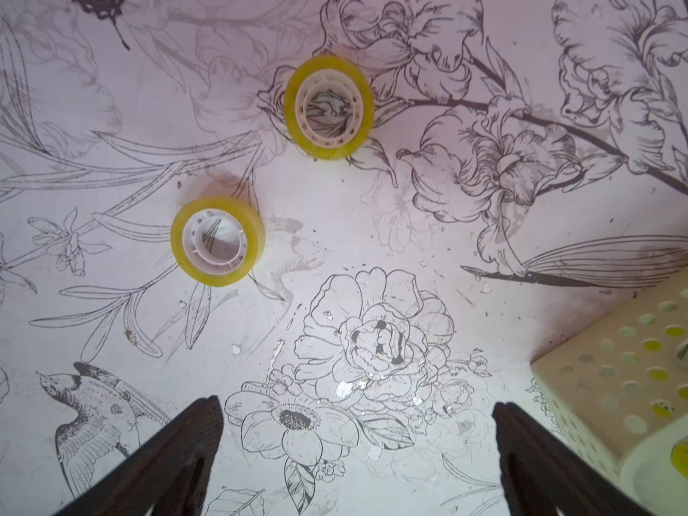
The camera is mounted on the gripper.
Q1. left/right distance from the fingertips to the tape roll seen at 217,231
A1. Roughly 8.8 centimeters to the left.

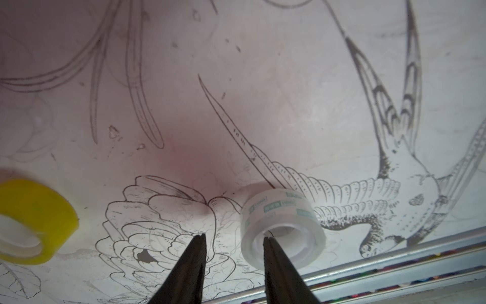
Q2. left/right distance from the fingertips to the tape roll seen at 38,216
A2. Roughly 10.9 centimeters to the left.

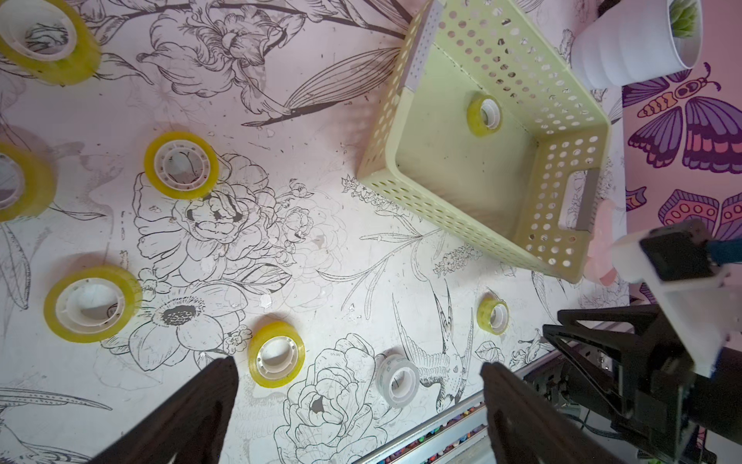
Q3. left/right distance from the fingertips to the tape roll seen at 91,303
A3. Roughly 19.6 centimeters to the left.

